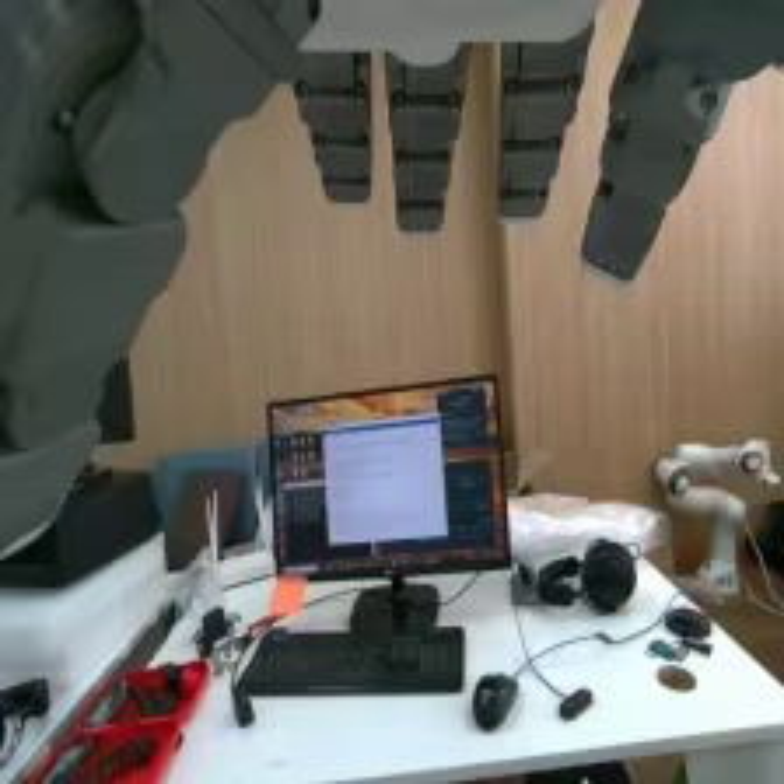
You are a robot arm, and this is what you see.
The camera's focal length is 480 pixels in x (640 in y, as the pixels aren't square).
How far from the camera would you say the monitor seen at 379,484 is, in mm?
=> Estimated at 1073 mm.
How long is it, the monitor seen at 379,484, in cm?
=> 52 cm or so.
